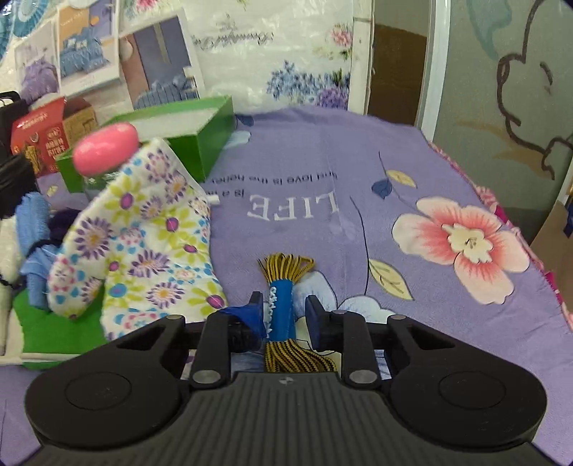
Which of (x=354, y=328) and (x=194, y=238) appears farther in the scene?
(x=194, y=238)

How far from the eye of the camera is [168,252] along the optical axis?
0.21 metres

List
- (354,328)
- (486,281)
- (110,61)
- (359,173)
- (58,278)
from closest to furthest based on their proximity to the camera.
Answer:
(354,328)
(58,278)
(486,281)
(359,173)
(110,61)

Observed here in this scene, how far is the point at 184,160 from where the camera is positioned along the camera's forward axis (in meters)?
0.32

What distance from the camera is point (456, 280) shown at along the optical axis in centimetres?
20.7

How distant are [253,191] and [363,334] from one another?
266 millimetres

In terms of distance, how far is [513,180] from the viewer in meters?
0.60

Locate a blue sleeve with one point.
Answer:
[281, 312]

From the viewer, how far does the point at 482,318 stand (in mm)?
170

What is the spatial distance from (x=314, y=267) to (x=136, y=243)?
149 mm

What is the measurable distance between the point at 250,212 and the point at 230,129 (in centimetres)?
24.2

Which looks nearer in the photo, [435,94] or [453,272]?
[453,272]

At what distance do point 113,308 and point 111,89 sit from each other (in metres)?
0.57

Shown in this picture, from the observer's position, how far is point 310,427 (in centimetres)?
4.1

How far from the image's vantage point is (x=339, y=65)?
446 millimetres

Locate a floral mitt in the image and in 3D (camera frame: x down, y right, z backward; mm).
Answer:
[143, 244], at (8, -117, -197)

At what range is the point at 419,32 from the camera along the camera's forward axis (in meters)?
0.40

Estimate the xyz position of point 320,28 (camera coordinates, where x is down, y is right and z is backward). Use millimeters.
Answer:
(-390, 65, -396)

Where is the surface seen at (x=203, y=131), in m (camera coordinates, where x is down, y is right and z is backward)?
(-0.135, -0.109, -0.322)
